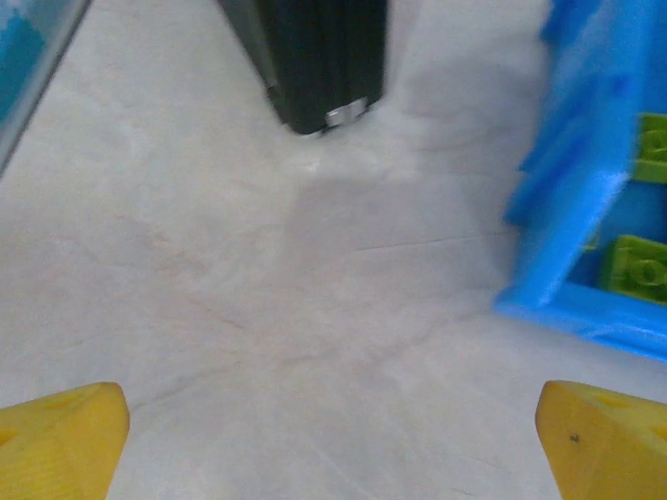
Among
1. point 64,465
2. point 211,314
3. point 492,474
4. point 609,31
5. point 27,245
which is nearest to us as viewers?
point 64,465

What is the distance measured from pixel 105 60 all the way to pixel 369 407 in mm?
304

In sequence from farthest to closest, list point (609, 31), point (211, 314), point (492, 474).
point (211, 314), point (492, 474), point (609, 31)

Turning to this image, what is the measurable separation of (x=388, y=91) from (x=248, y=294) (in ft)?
0.529

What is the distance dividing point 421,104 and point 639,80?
141 mm

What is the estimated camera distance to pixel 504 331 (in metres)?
0.221

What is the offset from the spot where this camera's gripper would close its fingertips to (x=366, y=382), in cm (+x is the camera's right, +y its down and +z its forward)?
(2.0, 3.5, 12.7)

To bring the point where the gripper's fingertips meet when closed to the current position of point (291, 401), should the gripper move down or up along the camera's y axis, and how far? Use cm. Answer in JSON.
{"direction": "down", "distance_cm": 4.6}

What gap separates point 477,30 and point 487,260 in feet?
0.542

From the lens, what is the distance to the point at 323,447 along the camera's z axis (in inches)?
8.34

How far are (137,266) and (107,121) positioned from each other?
4.41 inches

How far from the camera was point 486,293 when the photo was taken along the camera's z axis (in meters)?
0.228

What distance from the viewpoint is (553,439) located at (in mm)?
88

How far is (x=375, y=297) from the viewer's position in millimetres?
233

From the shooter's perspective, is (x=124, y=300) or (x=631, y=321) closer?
(x=631, y=321)

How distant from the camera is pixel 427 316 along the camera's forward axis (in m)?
0.227

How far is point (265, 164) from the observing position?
26.4cm

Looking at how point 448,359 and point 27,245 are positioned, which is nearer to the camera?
point 448,359

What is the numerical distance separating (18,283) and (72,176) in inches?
3.02

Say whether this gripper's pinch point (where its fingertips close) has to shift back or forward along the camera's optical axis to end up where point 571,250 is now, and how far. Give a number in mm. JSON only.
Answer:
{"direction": "forward", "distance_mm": 55}

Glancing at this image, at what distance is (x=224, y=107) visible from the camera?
0.279 metres

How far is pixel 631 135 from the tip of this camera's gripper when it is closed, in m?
0.127

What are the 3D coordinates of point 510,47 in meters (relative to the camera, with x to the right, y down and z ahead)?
(0.124, -0.138, 0.274)

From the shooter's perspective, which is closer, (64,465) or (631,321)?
(64,465)

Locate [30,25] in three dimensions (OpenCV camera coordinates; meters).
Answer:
(-0.235, -0.179, 0.321)

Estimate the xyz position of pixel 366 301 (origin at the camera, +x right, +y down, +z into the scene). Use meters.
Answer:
(0.022, 0.028, 0.233)

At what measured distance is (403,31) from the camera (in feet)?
0.935
